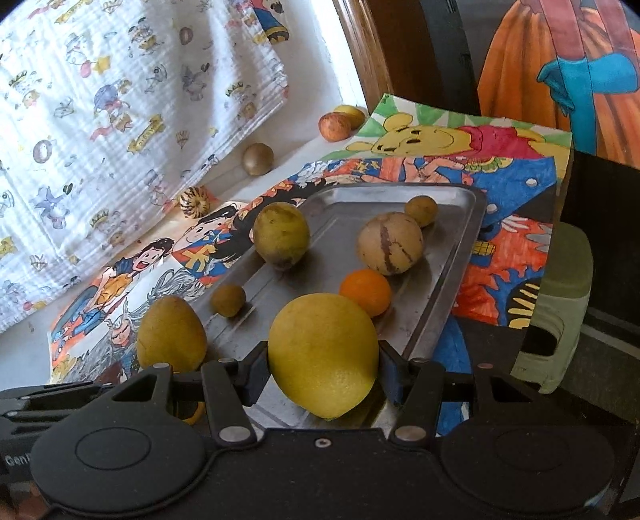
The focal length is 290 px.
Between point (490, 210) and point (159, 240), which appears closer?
point (490, 210)

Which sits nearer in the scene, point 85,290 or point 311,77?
point 85,290

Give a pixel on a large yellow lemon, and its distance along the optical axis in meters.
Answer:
[323, 354], 0.108 meters

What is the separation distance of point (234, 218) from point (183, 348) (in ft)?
0.815

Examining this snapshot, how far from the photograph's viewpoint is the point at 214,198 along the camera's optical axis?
0.477 metres

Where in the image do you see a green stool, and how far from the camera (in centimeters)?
(560, 304), 44.9 centimeters

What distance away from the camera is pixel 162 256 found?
395 mm

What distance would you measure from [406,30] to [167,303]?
0.688m

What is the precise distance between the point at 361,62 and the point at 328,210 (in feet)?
1.326

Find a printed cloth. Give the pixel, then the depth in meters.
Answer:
[120, 120], 0.322 meters

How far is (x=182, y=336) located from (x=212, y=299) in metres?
0.059

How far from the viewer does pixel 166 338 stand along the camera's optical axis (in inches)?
7.15

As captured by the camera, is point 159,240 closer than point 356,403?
No

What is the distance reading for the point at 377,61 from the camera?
0.474 m

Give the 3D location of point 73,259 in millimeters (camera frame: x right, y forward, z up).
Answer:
(-386, 343, 26)

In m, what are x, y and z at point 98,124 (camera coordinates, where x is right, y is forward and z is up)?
(-0.326, 0.302, 0.220)

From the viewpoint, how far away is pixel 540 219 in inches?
7.79

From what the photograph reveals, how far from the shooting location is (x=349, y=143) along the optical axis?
51.1cm

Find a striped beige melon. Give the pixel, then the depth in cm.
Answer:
(389, 243), 19.7 cm

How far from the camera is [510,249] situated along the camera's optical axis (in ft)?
0.645

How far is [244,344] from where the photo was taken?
216 mm

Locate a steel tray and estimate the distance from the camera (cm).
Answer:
[452,256], 20.5 cm
